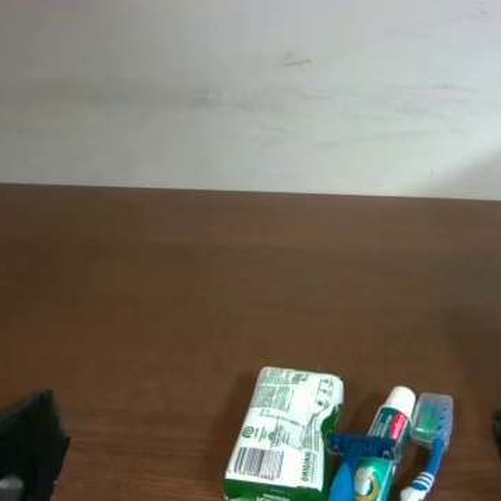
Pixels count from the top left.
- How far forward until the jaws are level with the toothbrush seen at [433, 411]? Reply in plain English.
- For the fingertips to be even with the toothbrush seen at [433, 411], the arm must advance 14.3 centimetres.
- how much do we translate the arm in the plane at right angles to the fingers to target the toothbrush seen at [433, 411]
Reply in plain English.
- In the plane perpendicular to the gripper's axis, the tool must move to align with the toothbrush seen at [433, 411] by 9.6 centimetres right and 14.6 centimetres down.
